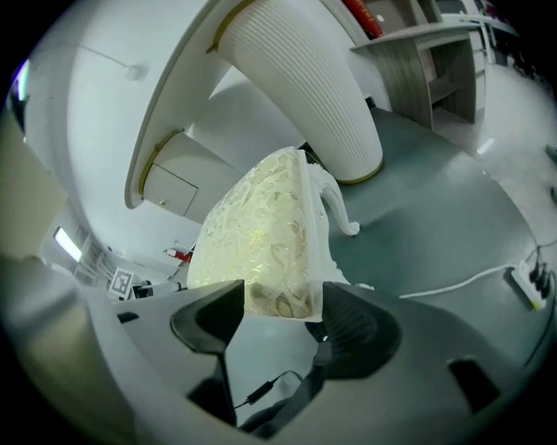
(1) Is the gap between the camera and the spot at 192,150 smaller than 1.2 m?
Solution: Yep
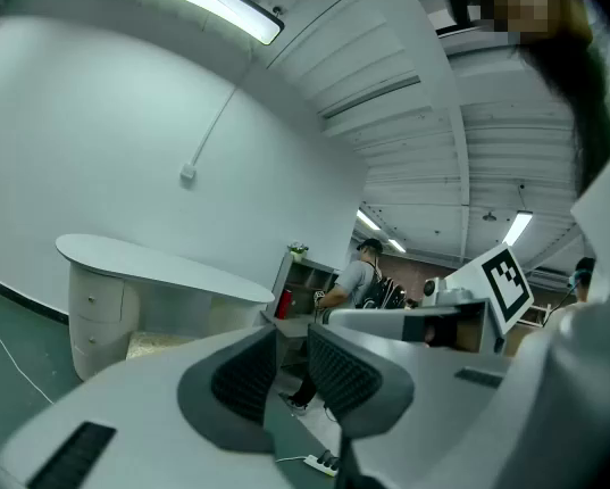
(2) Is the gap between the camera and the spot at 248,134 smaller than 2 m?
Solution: Yep
